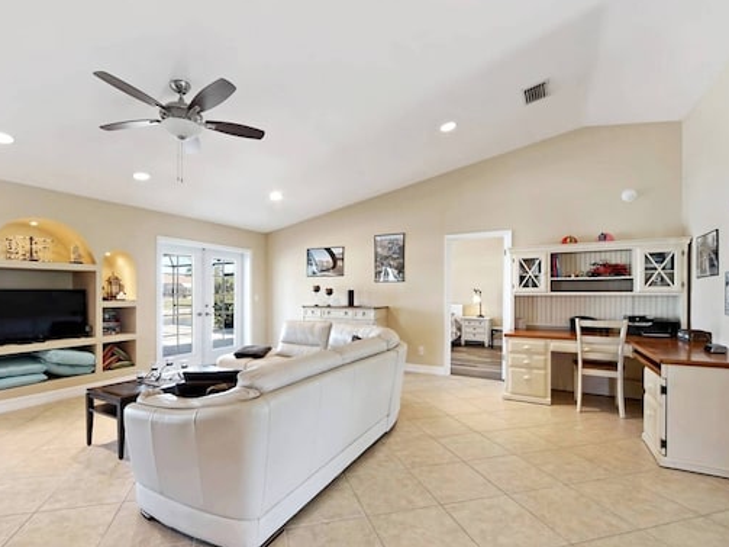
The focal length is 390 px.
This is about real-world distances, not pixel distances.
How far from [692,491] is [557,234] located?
10.5 feet

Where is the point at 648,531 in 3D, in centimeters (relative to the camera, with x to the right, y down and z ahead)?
(152, 140, 226)

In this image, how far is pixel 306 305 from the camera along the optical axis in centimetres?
693

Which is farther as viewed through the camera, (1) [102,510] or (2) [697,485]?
(2) [697,485]

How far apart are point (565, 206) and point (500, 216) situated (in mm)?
775

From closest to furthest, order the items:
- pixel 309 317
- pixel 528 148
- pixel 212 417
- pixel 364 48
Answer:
pixel 212 417 < pixel 364 48 < pixel 528 148 < pixel 309 317

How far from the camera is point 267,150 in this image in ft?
13.5

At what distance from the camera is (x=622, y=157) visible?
501 cm

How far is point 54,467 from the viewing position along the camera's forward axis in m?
2.65

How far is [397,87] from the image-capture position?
340 centimetres

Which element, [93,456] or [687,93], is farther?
[687,93]

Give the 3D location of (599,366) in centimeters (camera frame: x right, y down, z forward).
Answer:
(243, 98, 435)

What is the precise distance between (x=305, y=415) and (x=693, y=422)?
2.84 meters

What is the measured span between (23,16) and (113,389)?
8.47ft

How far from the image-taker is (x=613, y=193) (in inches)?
198

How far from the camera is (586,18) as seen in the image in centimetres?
305

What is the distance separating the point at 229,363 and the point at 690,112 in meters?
5.77

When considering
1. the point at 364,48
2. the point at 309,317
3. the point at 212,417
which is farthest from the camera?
the point at 309,317

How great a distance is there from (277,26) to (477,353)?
672 cm

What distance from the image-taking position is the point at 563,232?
5262 mm

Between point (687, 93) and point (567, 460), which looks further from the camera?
point (687, 93)

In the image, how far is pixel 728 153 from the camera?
364 cm

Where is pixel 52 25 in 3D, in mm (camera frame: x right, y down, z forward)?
(-1766, -1401, 2089)
